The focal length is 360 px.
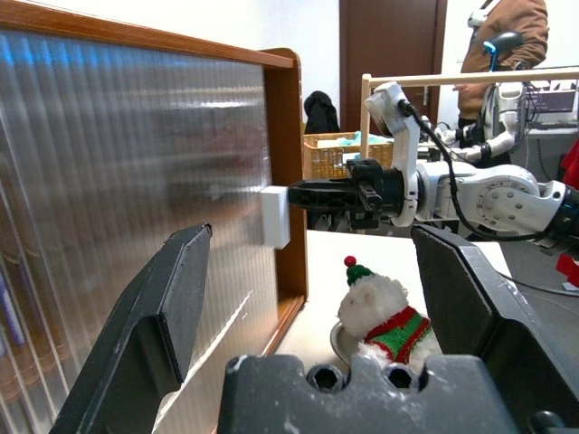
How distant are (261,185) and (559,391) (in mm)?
286

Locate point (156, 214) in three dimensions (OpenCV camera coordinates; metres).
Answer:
(-0.078, -0.003, 0.210)

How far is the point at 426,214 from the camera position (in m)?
0.355

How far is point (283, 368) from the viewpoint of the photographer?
0.062 m

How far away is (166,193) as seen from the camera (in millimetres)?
215

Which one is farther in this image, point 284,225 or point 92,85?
point 284,225

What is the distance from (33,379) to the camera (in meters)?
0.146

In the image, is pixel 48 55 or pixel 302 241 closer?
pixel 48 55

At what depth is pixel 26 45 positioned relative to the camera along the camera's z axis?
13.3 cm

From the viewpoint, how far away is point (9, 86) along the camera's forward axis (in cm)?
12.9

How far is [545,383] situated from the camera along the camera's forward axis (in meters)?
0.062

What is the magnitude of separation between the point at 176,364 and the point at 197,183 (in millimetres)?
182

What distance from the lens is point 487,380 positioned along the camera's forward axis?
5.9cm

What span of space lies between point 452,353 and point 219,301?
217mm

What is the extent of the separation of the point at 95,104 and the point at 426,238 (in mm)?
156

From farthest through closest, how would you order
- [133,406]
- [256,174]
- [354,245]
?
[354,245], [256,174], [133,406]

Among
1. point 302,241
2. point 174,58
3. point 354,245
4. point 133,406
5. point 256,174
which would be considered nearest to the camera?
point 133,406

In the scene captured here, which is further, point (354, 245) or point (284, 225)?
point (354, 245)

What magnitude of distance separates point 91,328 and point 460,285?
0.544ft

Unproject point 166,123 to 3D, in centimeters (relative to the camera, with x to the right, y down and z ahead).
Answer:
(-7.3, -5.7, 21.1)

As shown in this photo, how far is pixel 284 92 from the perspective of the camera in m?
0.372

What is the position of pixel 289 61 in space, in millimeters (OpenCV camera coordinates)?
(0, -154, 346)

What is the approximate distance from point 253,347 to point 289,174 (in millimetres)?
186
